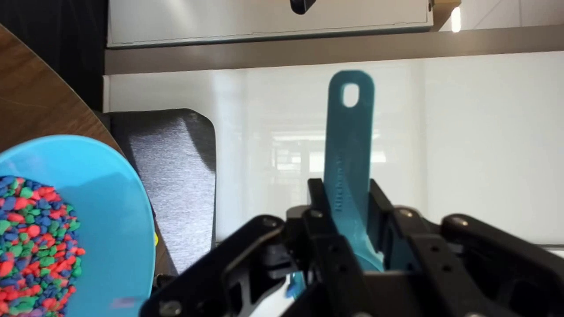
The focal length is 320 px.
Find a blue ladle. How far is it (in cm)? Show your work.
Position in the image: (350, 128)
Endpoints: (324, 172), (369, 170)
Apparent span = sqrt((369 - 324)**2 + (172 - 170)**2) = 45 px
Actual span ~ 2.2 cm
Depth = focal length * actual span / apparent span = 320 * 2.2 / 45 = 15.6 cm
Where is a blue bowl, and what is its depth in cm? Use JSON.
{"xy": [110, 211], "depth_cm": 25.2}
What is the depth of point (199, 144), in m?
1.206
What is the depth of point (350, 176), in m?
0.159
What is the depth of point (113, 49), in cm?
172.0
